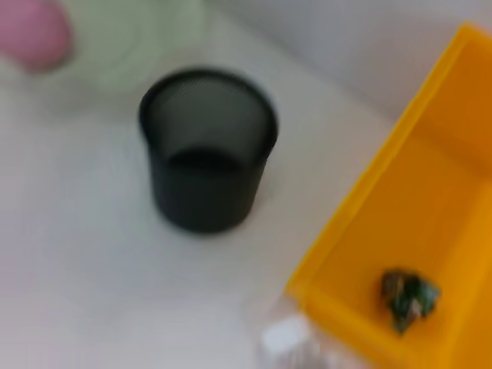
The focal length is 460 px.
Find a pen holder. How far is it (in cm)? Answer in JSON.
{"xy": [208, 146], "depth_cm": 37.3}
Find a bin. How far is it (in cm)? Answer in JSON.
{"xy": [431, 192], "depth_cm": 40.3}
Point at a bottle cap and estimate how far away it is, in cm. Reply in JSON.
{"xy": [284, 339], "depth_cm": 32.0}
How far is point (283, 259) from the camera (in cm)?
35.5
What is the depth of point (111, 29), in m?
0.441
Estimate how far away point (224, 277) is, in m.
0.342
